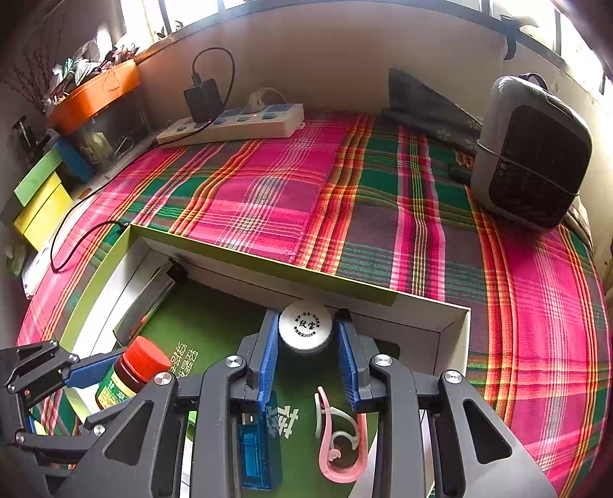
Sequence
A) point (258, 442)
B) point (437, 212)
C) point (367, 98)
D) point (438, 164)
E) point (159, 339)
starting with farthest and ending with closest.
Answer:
point (367, 98) → point (438, 164) → point (437, 212) → point (159, 339) → point (258, 442)

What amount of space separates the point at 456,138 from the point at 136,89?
626 mm

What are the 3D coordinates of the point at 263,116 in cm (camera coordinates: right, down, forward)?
(-5.6, -19.0, 27.3)

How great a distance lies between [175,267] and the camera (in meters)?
0.15

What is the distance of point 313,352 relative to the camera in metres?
0.11

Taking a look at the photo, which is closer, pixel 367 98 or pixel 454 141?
pixel 454 141

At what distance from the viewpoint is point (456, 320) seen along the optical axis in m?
0.10

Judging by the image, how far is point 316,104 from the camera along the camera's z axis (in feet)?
1.06

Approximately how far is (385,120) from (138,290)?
14.47 inches

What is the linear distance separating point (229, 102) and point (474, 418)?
49.3 centimetres

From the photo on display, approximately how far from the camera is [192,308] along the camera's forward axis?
0.14 m

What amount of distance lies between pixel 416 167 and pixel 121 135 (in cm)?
57.7

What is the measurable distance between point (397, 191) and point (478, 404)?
18.4cm

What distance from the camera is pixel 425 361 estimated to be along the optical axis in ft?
0.35

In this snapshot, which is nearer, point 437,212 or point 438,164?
point 437,212

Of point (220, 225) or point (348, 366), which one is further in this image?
point (220, 225)

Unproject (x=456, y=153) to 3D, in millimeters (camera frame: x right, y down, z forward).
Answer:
(190, -130, 230)

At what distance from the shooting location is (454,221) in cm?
16.9

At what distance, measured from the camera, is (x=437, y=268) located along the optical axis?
146mm

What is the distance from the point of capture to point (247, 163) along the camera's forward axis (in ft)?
0.81

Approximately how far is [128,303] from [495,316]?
0.28 meters

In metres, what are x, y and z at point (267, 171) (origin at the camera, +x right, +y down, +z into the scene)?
(-0.038, -0.088, 0.229)

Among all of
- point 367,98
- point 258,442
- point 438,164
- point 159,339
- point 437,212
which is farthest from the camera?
point 367,98
